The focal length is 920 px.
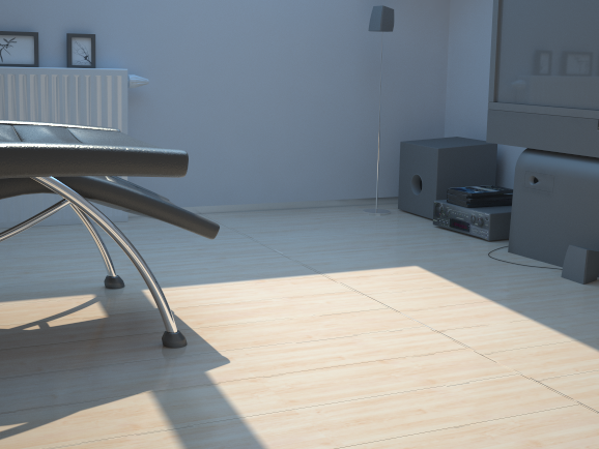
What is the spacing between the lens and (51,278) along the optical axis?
361cm

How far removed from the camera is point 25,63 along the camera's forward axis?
4.58m

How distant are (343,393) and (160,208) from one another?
2.65 feet

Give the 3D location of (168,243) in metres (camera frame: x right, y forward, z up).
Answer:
(-0.61, 4.32, -0.09)

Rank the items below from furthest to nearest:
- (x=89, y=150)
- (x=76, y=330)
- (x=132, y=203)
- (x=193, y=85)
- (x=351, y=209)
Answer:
(x=351, y=209)
(x=193, y=85)
(x=76, y=330)
(x=132, y=203)
(x=89, y=150)

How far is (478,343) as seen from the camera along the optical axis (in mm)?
2906

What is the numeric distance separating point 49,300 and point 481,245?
83.1 inches

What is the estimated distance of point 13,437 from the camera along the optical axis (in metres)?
2.15

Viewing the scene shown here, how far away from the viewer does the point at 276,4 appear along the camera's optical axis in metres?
5.12

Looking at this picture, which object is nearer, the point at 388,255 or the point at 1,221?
the point at 388,255

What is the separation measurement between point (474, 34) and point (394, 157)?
2.89ft

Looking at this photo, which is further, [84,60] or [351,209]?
[351,209]

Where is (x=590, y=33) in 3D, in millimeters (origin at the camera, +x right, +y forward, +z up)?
(1231, 3836, 809)

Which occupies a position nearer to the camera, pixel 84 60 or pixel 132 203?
pixel 132 203

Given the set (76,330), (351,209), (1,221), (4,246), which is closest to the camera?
(76,330)

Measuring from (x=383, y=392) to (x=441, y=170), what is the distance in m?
2.71

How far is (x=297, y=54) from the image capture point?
5229 mm

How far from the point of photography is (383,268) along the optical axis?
154 inches

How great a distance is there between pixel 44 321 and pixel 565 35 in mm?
2474

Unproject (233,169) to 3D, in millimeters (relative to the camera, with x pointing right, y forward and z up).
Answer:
(-371, 5188, 314)

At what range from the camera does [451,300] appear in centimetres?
342

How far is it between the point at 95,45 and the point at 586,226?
260 cm

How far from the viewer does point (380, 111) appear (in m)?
5.22
